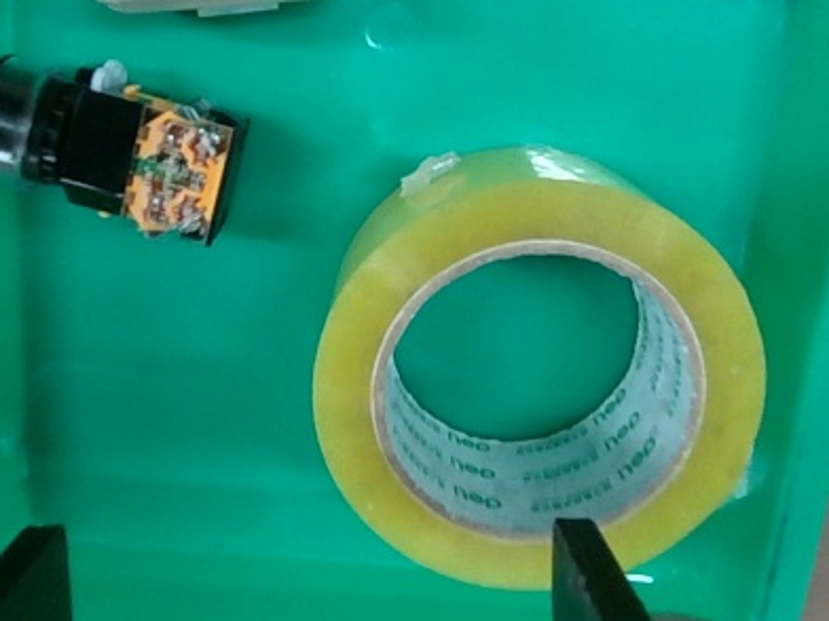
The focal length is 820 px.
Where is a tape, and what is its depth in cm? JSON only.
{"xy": [648, 463], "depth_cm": 21.3}
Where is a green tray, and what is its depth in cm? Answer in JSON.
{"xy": [586, 34], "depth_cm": 22.4}
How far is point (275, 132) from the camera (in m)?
0.233
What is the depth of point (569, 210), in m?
0.185
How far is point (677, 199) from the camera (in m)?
0.235
